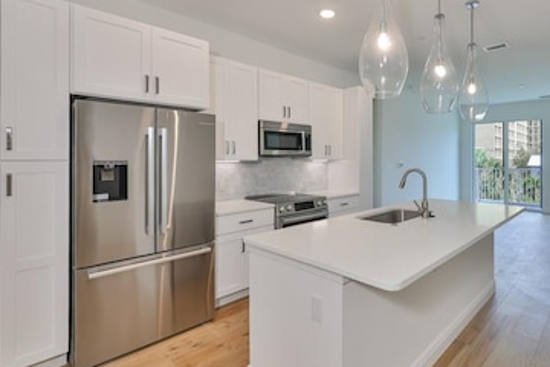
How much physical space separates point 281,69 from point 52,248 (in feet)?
9.37

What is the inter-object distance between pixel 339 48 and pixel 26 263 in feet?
11.1

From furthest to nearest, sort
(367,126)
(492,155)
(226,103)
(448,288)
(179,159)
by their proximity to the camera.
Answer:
(492,155), (367,126), (226,103), (179,159), (448,288)

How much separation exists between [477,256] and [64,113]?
3093 mm

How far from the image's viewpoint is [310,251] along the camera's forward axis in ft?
5.45

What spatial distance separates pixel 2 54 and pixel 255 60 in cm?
226

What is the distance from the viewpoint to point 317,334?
1.65 meters

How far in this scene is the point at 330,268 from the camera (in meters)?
1.44

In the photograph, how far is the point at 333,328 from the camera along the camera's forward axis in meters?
1.55

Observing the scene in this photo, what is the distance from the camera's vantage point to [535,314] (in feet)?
8.22

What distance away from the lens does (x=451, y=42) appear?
11.3 ft

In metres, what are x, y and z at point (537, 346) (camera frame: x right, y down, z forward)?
(1.79, 1.11, 2.11)

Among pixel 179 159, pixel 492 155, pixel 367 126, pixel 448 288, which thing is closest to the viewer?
pixel 448 288

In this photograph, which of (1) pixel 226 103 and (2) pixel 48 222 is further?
(1) pixel 226 103

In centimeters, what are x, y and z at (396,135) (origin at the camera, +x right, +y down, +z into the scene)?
(214, -84, 555)

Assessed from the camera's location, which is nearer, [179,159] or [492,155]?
[179,159]

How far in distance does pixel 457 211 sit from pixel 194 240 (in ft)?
6.85

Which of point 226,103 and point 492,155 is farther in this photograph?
point 492,155

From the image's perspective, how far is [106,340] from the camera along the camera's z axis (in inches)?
101

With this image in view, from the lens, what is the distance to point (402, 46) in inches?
74.8

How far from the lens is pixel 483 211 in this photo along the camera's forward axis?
2.55 m

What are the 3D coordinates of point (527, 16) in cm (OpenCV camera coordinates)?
(235, -156, 262)

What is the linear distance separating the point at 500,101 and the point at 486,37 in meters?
4.63
